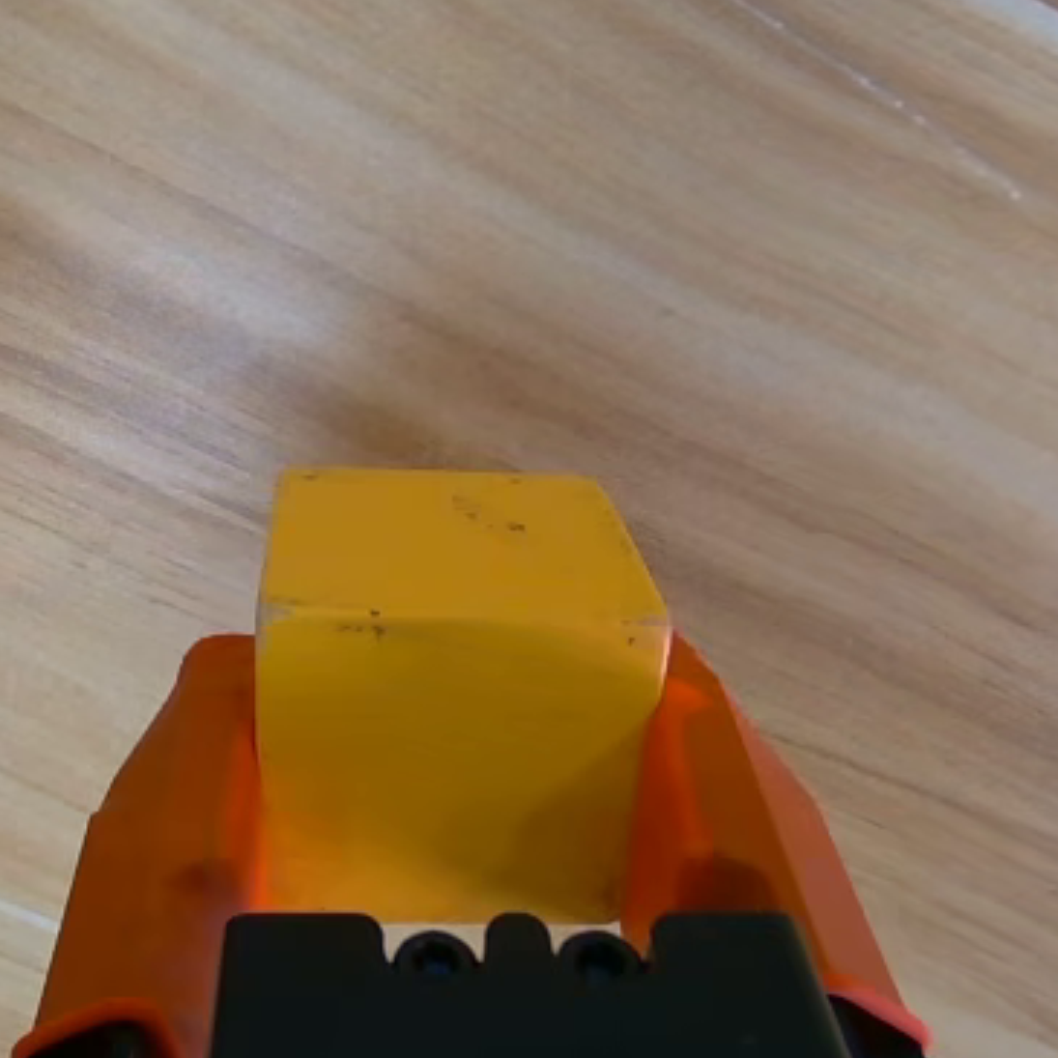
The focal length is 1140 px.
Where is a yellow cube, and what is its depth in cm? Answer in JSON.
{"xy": [462, 624], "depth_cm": 11.4}
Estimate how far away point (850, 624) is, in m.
0.20
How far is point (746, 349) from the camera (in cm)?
18.1
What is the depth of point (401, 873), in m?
0.13
